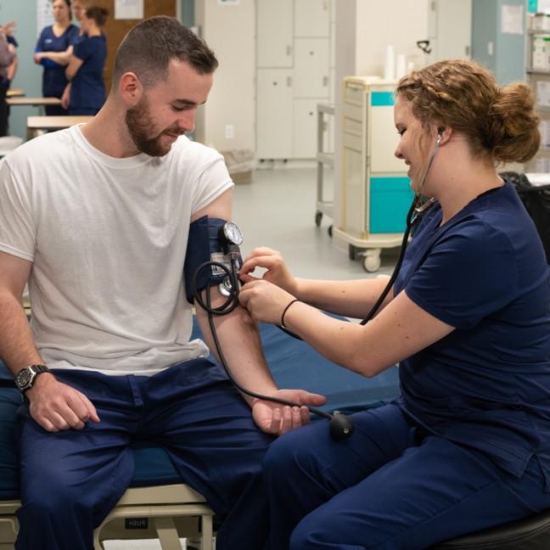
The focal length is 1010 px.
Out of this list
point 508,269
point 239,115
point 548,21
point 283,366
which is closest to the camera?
point 508,269

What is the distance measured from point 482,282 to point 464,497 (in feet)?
1.12

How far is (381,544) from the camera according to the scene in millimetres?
1585

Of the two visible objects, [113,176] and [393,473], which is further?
[113,176]

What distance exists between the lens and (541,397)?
166 cm

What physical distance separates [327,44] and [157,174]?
8.00 m

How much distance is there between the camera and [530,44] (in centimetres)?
689

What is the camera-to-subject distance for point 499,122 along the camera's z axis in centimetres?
166

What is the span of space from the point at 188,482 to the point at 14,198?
642 millimetres

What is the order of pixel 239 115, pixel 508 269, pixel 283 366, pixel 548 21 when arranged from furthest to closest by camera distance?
pixel 239 115
pixel 548 21
pixel 283 366
pixel 508 269

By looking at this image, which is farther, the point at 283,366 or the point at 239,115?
the point at 239,115

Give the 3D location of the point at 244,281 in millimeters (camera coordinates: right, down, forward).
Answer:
(-62, 13, 2090)

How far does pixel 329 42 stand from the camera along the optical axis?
976 centimetres

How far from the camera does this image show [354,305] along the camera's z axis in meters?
2.06

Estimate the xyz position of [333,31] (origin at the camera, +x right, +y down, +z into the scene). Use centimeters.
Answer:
(56, -233, 973)

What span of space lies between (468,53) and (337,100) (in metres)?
4.29

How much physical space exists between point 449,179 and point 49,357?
863 mm

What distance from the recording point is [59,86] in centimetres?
903

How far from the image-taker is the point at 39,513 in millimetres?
1673

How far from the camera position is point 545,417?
1658 millimetres

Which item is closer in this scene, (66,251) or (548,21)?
(66,251)

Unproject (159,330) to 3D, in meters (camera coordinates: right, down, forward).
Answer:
(-0.23, 0.11, 2.05)

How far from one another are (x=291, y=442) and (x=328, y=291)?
0.42 metres
